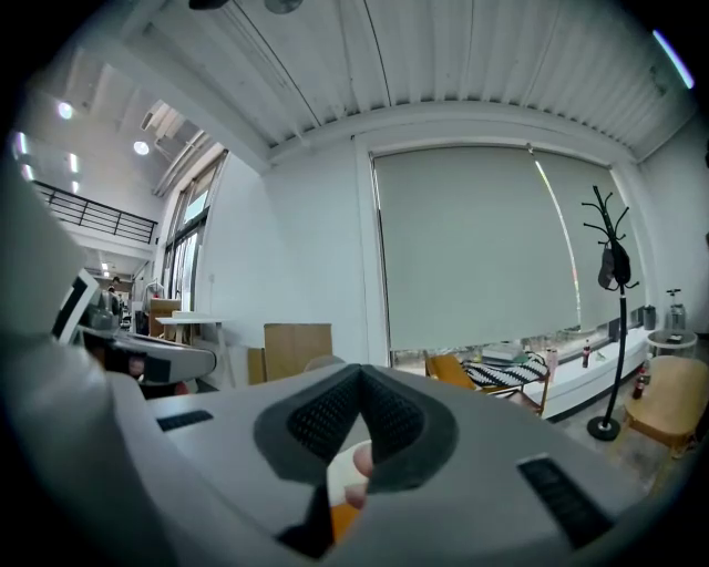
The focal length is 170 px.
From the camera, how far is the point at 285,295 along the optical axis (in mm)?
1303

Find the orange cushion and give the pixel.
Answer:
[343, 519]

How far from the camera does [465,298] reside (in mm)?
1101

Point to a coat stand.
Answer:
(622, 334)

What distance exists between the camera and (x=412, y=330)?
118.6 centimetres

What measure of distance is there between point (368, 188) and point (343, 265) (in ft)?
2.096

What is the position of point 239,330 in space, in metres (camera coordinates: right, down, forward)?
(-1.181, 0.461, 1.417)

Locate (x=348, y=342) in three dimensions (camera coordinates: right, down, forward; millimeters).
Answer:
(-76, 410, 1127)

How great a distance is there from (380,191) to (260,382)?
6.567 ft

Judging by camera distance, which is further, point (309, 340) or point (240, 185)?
point (240, 185)

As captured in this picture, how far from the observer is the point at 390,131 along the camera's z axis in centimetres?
124.0

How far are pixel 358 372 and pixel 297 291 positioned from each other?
4.173 feet

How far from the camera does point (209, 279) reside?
5.482ft

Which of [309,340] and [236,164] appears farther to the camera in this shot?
[236,164]

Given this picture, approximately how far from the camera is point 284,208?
1.423 m

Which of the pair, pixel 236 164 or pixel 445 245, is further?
pixel 236 164

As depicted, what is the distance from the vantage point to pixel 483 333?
1037mm

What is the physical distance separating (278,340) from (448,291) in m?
1.354

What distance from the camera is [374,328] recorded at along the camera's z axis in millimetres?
1068
